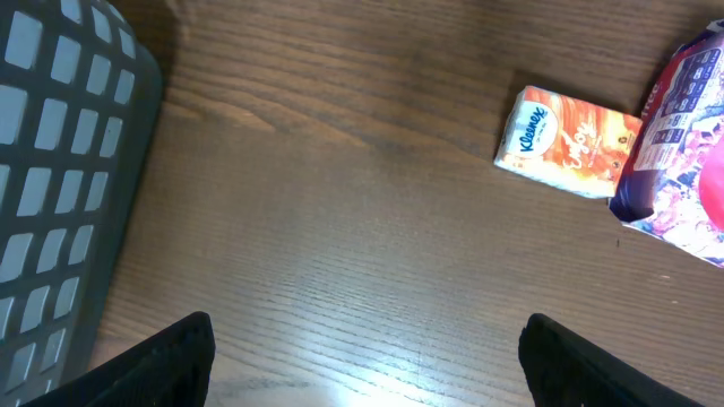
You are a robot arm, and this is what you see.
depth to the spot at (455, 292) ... 266 mm
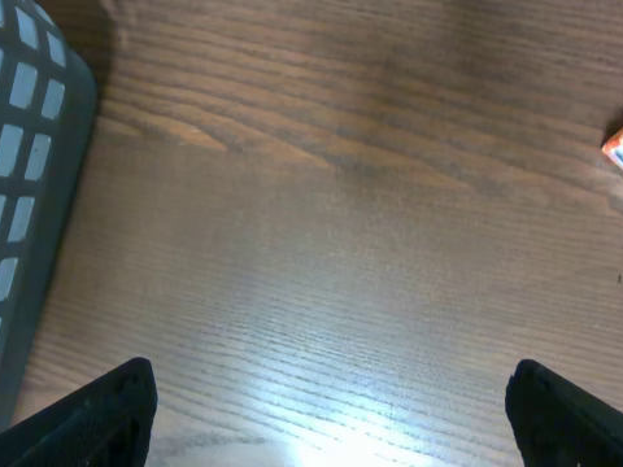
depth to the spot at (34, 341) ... 304 mm
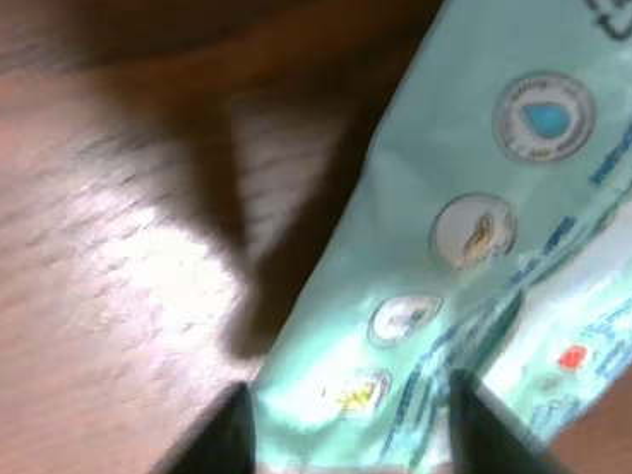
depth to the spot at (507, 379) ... 95 mm
